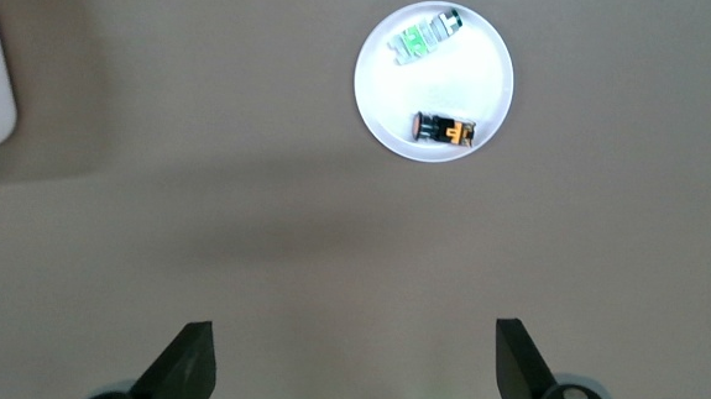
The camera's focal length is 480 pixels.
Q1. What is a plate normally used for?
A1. Holding or serving food

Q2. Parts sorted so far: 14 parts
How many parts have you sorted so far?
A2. I have sorted 14 parts so far.

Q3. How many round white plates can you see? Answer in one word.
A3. One

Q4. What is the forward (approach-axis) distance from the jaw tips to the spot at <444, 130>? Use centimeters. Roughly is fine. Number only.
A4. 39

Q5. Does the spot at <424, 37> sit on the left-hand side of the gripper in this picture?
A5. No

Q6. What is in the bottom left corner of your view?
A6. It is a black gripper finger.

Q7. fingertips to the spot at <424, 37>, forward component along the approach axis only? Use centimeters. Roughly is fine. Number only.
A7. 39

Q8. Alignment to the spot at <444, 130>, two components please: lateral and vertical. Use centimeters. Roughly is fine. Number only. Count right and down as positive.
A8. 8, -4

